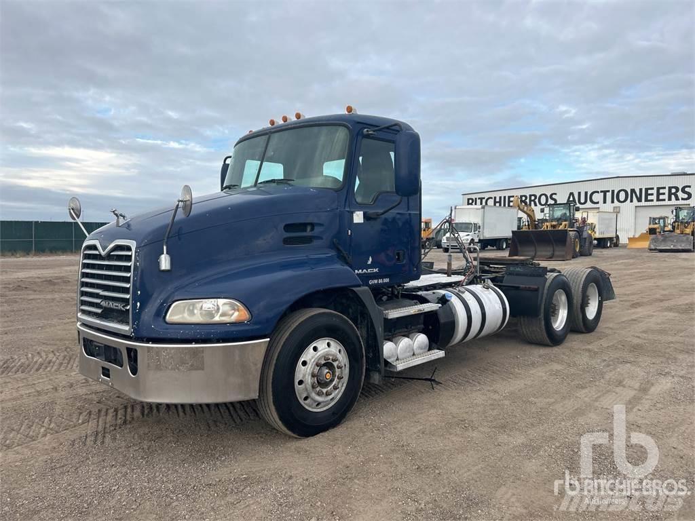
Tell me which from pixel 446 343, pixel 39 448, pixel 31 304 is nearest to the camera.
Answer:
pixel 39 448

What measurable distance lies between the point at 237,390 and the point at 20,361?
4.41m

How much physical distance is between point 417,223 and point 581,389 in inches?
100

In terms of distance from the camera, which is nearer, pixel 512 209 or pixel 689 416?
pixel 689 416

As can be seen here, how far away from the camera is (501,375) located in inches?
230

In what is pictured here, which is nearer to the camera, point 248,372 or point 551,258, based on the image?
point 248,372

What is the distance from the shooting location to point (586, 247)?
98.5 ft

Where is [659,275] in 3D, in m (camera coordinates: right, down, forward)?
(11.26, 0.53, 17.64)

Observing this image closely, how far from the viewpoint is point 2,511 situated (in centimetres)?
307

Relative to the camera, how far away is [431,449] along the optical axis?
3.88 metres

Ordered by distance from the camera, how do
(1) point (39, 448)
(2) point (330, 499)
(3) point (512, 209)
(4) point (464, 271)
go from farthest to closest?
1. (3) point (512, 209)
2. (4) point (464, 271)
3. (1) point (39, 448)
4. (2) point (330, 499)

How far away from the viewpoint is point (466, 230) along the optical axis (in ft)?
111

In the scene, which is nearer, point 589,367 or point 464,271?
point 589,367

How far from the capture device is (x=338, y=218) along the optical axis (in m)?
4.58

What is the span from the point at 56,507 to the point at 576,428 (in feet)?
13.2

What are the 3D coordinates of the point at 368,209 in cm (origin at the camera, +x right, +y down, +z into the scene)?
(21, -50, 484)

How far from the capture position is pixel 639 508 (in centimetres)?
312

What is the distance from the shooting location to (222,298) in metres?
3.59

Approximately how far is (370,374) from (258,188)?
212 centimetres

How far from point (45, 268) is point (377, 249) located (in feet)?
67.3

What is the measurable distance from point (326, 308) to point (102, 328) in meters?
1.88

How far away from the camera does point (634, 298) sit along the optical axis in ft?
39.3

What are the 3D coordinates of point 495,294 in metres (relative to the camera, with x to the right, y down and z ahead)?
(2.05, 0.47, 6.79)
